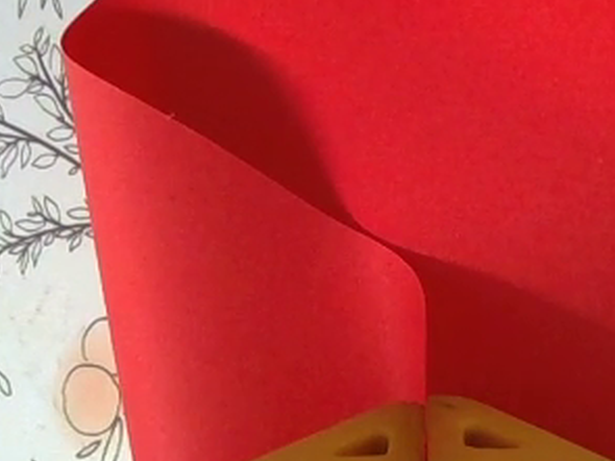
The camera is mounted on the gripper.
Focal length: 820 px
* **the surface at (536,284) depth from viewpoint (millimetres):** 93
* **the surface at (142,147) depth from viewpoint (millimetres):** 116
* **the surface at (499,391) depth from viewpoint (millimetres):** 95
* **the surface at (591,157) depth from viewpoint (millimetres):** 90
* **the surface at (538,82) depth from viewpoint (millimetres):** 93
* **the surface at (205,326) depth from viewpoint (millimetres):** 109
